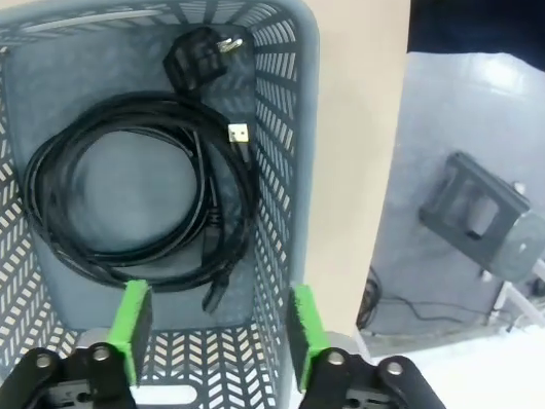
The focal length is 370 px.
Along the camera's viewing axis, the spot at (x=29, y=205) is 266 mm out.
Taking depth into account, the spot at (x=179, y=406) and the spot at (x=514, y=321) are 2177 mm apart.
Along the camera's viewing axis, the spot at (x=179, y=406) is 275 mm out.
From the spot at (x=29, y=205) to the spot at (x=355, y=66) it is 289 mm.
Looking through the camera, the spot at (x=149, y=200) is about 293 mm away.
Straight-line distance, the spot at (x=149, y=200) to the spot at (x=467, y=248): 1220 mm.
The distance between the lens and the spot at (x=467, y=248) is 1206 mm.
